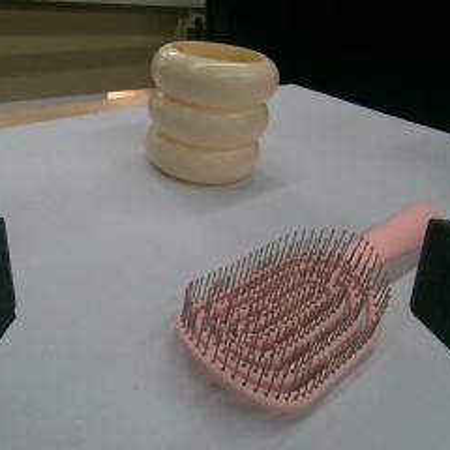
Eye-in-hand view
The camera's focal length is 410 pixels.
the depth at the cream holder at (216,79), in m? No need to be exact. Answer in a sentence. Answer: The distance from the camera to the cream holder at (216,79) is 0.30 metres.
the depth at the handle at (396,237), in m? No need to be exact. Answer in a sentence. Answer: The distance from the camera to the handle at (396,237) is 0.26 metres.
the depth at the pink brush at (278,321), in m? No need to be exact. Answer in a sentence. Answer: The distance from the camera to the pink brush at (278,321) is 0.20 metres.
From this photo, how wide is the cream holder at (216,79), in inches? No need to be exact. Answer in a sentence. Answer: A grasp on the cream holder at (216,79) requires a jaw opening of about 4 inches.
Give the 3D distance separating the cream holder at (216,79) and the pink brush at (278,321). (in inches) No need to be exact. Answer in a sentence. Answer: The 3D distance between the cream holder at (216,79) and the pink brush at (278,321) comes to 7 inches.
